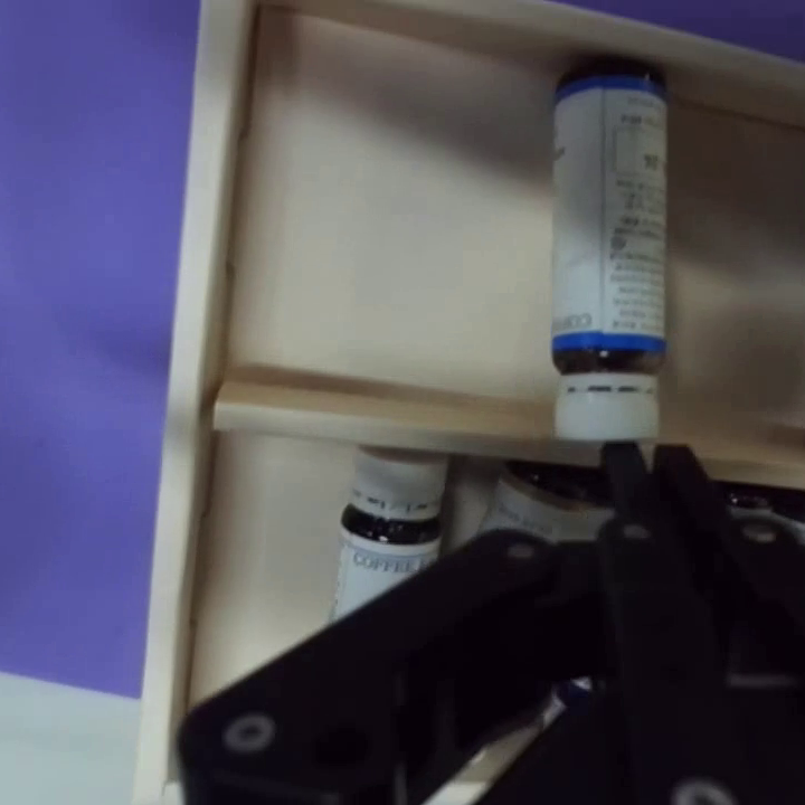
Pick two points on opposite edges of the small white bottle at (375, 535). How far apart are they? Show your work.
Actual span ~ 2.3 cm
Endpoints: (341, 532), (440, 543)
Apparent span = sqrt((440 - 341)**2 + (543 - 532)**2) = 100 px
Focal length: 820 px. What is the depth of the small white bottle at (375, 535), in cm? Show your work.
Distance = focal length * actual span / apparent span = 820 * 2.3 / 100 = 18.9 cm
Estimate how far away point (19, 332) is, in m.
0.178
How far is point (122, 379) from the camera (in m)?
0.186
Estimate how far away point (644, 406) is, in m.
0.174
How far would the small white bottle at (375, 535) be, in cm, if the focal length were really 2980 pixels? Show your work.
Distance = focal length * actual span / apparent span = 2980 * 2.3 / 100 = 68.5 cm
